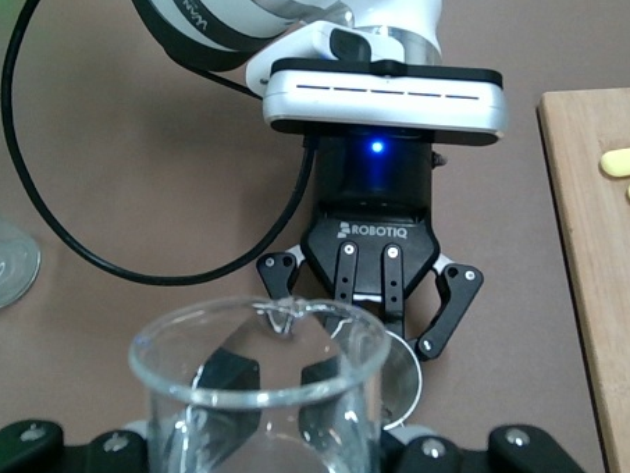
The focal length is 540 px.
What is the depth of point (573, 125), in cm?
42.5
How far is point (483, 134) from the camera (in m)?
0.258
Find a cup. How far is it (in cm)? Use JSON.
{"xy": [252, 450], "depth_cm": 10.9}
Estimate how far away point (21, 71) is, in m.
0.549
